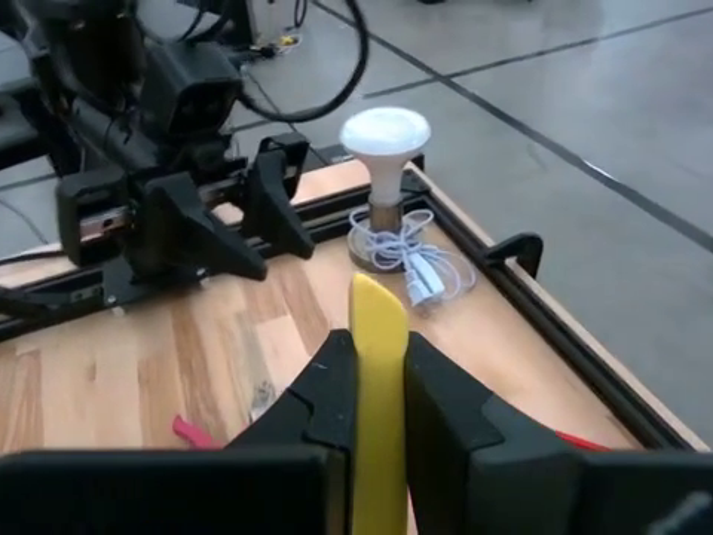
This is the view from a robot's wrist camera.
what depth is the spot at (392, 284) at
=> 0.574 m
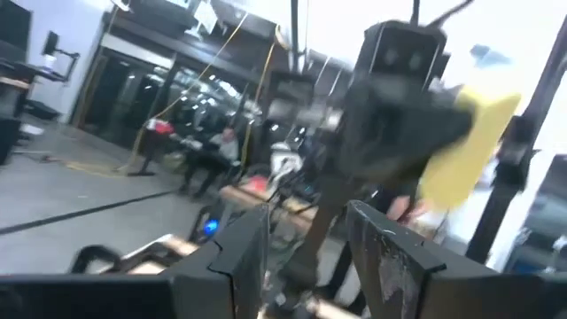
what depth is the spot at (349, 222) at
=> 0.101 m
